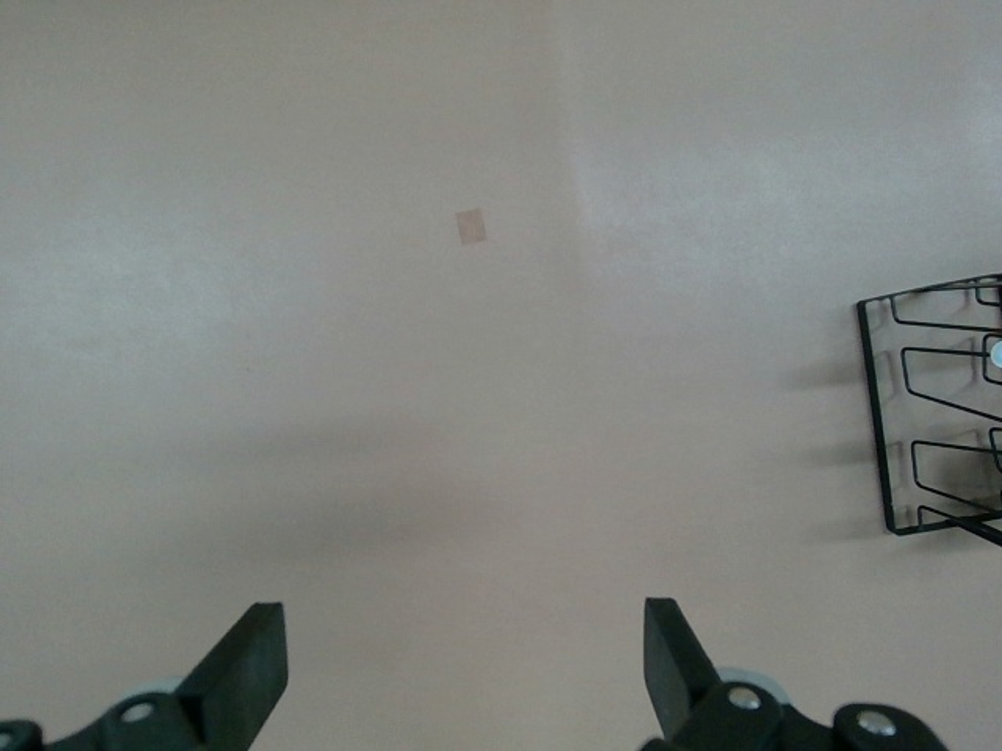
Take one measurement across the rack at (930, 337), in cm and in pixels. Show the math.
Actual size ~ 23.0 cm
Edge pixels: (929, 287), (929, 531)
Apparent size = 531 - 287 = 244 px
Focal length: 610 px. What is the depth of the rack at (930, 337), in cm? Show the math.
Distance from the camera = focal length * actual size / apparent size = 610 * 23.0 / 244 = 57.5 cm
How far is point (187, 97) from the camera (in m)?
0.551
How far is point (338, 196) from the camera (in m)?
0.557
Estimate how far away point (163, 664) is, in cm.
61.3
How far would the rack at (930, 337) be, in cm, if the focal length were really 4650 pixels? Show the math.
Distance from the camera = focal length * actual size / apparent size = 4650 * 23.0 / 244 = 438.3 cm
